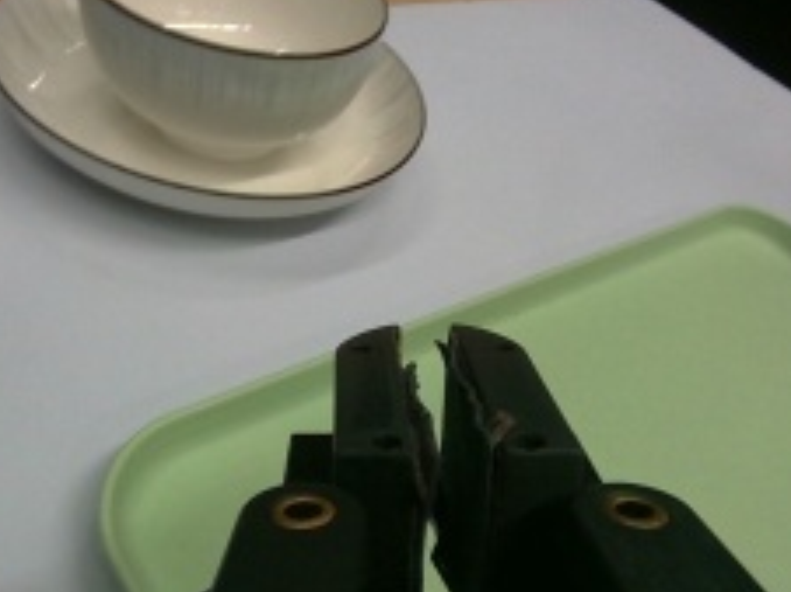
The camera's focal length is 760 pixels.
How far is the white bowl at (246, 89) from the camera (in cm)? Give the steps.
True span ≈ 9.8 cm
Edges: (96, 54), (376, 54)
Span in the image = 376 - 96 = 280 px
Distance = focal length * true span / span in the image = 760 * 9.8 / 280 = 26.6 cm
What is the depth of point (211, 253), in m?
0.280
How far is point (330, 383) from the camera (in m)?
0.242
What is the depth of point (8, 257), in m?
0.253
